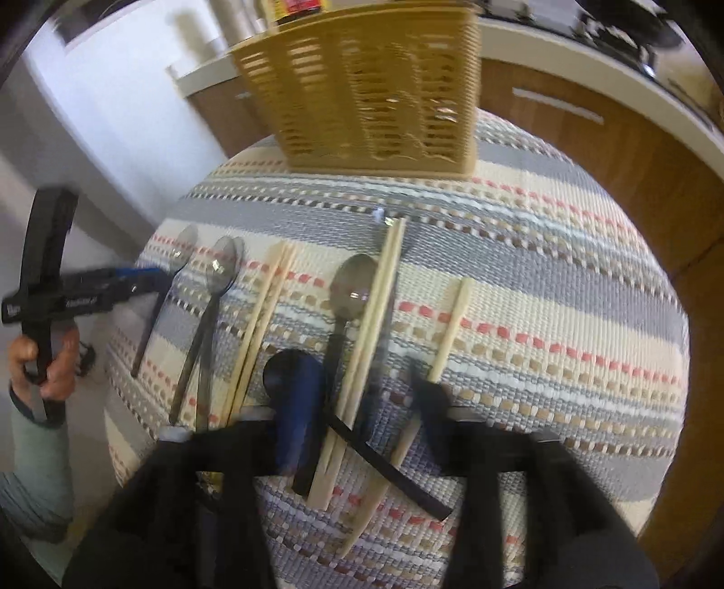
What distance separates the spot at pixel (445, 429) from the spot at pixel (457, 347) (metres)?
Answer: Somewhere around 0.083 m.
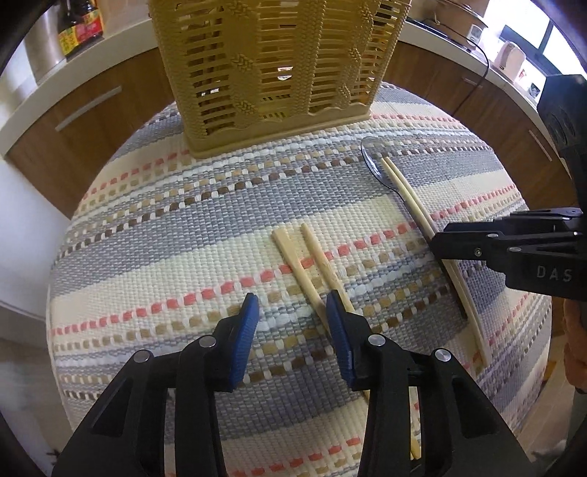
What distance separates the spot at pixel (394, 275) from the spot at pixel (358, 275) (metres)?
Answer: Somewhere around 0.027 m.
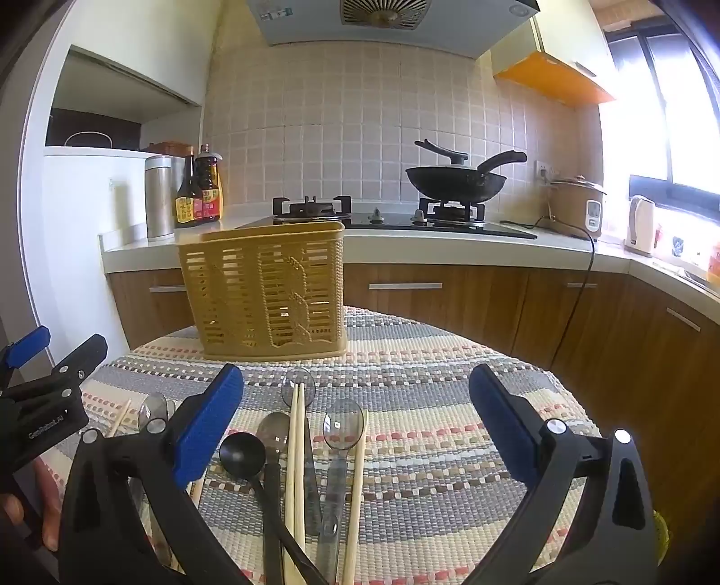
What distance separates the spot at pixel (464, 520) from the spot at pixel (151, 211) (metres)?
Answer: Somewhere around 0.739 m.
